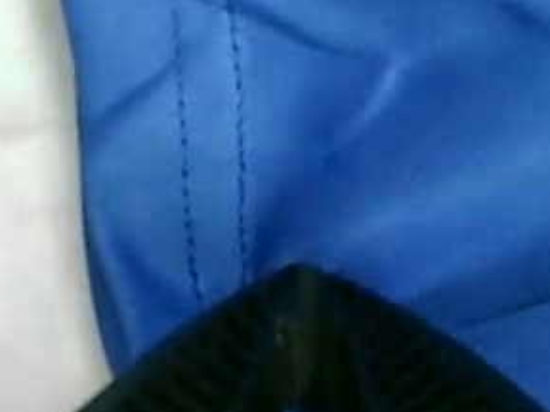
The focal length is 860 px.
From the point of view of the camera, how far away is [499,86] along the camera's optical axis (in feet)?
0.375

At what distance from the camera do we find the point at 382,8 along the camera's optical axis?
116mm

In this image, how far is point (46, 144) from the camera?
13.4 centimetres

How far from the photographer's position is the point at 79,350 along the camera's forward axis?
0.140 m

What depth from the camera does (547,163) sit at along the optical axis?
115 mm

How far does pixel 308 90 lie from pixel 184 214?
0.083 ft

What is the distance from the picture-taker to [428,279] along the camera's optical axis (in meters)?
0.124

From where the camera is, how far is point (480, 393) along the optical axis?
96 mm

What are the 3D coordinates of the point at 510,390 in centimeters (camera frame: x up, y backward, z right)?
(-2.1, -9.6, 2.6)

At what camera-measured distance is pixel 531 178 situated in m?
0.117

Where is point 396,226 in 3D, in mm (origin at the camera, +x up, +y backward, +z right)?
(-3, -120, 17)

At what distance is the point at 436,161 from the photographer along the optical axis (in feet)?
0.378

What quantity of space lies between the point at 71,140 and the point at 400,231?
5.2 centimetres

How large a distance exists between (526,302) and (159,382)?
53 millimetres

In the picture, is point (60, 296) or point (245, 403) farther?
point (60, 296)

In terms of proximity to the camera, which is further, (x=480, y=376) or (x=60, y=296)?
(x=60, y=296)

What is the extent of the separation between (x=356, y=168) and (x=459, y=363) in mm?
32

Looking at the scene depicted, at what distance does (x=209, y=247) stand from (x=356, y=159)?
25 millimetres

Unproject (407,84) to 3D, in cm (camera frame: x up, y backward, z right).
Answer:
(1.7, -11.8, 1.8)

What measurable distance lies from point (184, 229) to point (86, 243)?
0.056 feet
